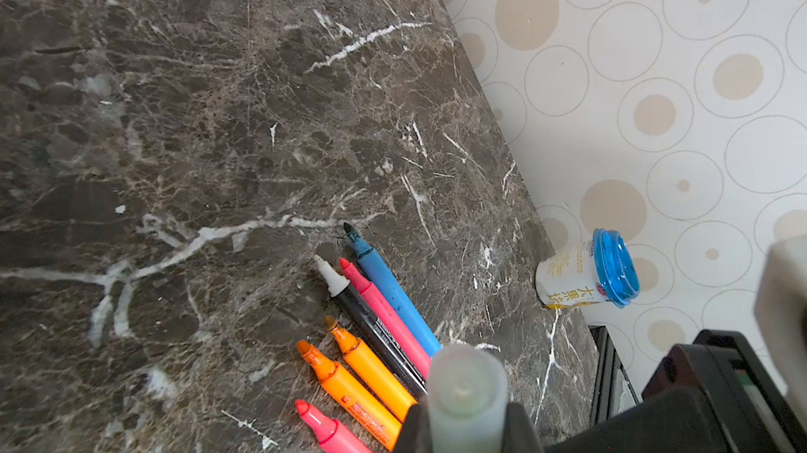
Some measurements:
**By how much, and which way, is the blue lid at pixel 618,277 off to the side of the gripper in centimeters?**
The lateral move that lines the hand up with the blue lid at pixel 618,277 is 18.5 cm to the right.

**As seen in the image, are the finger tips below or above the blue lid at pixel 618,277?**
In the image, the finger tips are below the blue lid at pixel 618,277.

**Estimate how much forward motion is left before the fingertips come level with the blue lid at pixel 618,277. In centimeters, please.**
The forward distance from the fingertips along the tool axis to the blue lid at pixel 618,277 is 32.4 cm.

